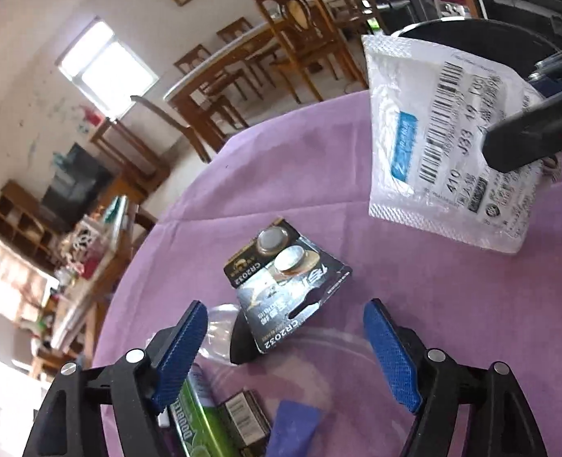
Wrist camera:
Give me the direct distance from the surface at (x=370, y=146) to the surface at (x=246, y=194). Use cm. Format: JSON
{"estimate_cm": 11.5}
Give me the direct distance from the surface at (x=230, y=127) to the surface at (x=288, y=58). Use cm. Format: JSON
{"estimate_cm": 116.0}
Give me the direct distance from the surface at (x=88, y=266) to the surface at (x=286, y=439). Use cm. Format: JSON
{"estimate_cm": 173.1}
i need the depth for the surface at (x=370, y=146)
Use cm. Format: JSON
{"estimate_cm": 17.8}
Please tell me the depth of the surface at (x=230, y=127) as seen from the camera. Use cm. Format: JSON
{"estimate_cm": 237.2}
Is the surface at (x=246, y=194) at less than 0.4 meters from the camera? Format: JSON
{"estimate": true}
